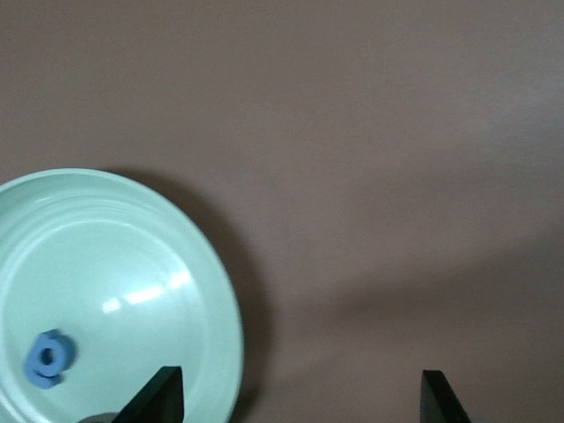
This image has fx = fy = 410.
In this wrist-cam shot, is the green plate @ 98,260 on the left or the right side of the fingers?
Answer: left
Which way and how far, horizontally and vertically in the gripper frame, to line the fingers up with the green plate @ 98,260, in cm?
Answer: left 13.3 / up 3.9
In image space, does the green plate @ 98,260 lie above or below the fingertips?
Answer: above
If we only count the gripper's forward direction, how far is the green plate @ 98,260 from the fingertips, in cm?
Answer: 9.0
